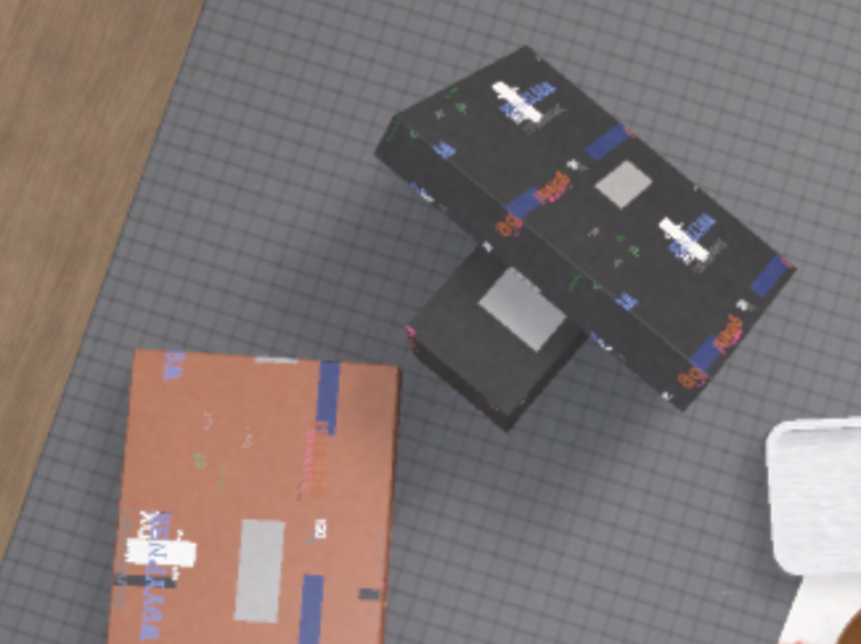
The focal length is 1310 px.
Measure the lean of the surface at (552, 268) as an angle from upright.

About 46°.

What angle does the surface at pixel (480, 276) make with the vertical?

About 90°.

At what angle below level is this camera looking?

About 79°.

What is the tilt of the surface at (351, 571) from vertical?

About 90°.

